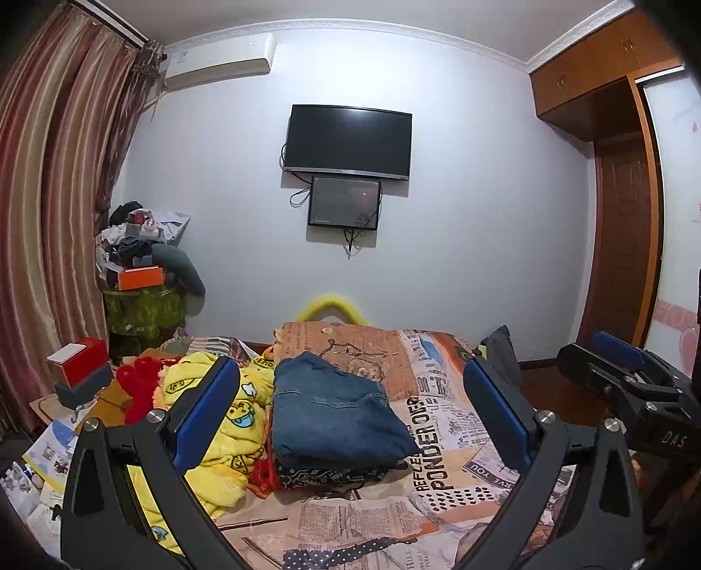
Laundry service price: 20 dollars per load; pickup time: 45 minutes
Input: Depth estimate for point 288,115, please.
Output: 1.42 m
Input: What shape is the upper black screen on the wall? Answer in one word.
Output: Rectangular
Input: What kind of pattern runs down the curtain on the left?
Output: The curtain has vertical stripes in reddish and beige tones.
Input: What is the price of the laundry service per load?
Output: The laundry service costs 20 dollars per load.
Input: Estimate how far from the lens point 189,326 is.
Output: 1.67 m
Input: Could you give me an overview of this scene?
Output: This is a bedroom with a bed in front, covered in a newspaper-print cloth and holding a folded blue garment and a bright yellow one. Two dark screens and an air conditioner are mounted on the pale walls, with curtains and a pile of clothes on the left and wooden cabinets on the right. Dark gripper jaws with blue pads reach in from the bottom of the view.
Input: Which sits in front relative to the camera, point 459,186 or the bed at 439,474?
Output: The bed at 439,474
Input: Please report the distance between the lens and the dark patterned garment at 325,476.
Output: 0.37 m
